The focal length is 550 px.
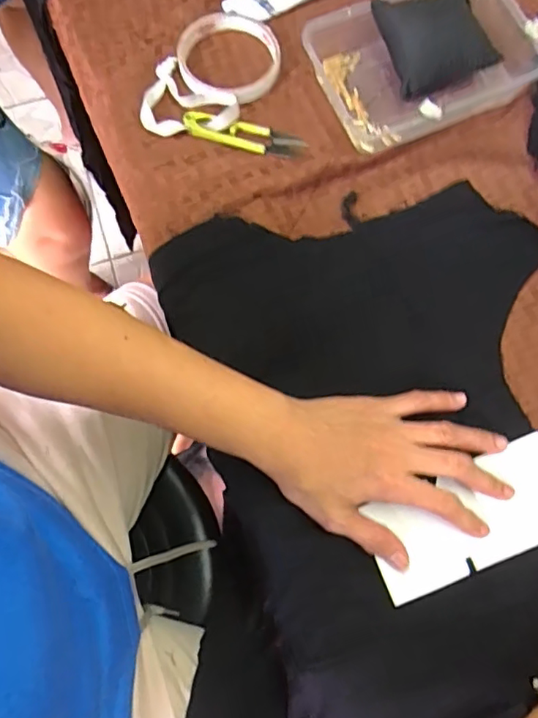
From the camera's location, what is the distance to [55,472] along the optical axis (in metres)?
0.480

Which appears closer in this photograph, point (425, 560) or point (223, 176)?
point (425, 560)

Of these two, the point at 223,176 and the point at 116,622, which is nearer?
the point at 116,622

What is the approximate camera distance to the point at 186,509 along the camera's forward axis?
588mm

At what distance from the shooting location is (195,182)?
1.481 ft

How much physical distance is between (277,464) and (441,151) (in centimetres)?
30.4

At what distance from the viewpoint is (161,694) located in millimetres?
446

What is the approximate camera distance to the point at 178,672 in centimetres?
47.0

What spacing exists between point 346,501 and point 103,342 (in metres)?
0.188

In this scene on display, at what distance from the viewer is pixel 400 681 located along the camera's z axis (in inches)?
14.05

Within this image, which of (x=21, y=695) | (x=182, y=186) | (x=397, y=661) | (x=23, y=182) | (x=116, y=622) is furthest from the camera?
(x=23, y=182)

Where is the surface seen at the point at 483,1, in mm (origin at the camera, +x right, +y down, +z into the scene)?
(183, -304, 479)

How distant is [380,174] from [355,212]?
4.3 cm

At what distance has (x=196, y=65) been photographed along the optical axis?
48.4 cm

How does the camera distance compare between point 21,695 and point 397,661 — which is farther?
point 397,661

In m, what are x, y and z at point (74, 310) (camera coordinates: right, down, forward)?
(-0.115, -0.028, 0.334)

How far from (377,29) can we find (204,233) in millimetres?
226

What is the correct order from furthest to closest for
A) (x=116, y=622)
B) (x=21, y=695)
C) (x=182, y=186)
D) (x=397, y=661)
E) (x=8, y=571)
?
(x=182, y=186) → (x=116, y=622) → (x=397, y=661) → (x=8, y=571) → (x=21, y=695)

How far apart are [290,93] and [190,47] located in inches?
3.92

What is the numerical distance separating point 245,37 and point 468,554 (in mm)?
464

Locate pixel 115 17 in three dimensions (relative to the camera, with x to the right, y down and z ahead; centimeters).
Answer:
(-13.2, -29.4, 49.5)

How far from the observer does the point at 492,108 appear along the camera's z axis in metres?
0.473

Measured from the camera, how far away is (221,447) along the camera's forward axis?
0.366 m
